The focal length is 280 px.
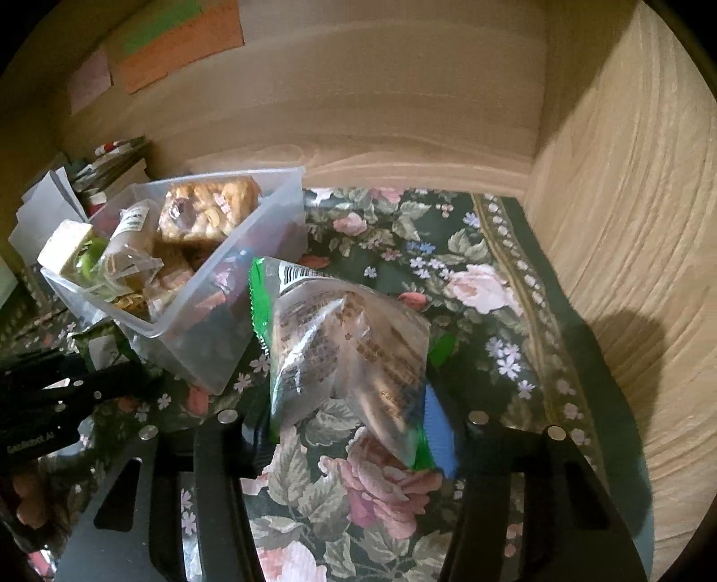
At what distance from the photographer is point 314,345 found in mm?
92

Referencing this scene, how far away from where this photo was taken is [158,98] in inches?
8.84

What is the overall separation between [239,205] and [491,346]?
0.619ft

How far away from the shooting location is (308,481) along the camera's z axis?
110mm

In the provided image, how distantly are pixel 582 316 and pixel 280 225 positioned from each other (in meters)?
0.239

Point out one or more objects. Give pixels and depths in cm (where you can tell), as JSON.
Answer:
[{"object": "clear plastic bin", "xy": [287, 197]}, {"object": "floral cloth", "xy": [448, 246], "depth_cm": 23.1}]

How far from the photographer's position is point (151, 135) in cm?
26.7

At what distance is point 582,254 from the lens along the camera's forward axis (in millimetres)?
161

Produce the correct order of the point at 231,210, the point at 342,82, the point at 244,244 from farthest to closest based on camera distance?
the point at 342,82 > the point at 231,210 > the point at 244,244

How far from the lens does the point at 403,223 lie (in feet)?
0.836

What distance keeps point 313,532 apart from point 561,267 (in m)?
0.266

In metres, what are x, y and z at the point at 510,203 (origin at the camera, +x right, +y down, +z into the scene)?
(0.184, -0.109, 0.267)

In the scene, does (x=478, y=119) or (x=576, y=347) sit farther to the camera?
(x=478, y=119)

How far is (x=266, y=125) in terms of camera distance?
26.2 centimetres

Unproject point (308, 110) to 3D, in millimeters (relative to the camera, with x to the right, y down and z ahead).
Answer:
(-46, -201, 246)

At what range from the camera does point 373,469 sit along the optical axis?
113mm

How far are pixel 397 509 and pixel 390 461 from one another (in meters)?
0.025

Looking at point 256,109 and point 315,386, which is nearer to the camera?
point 315,386
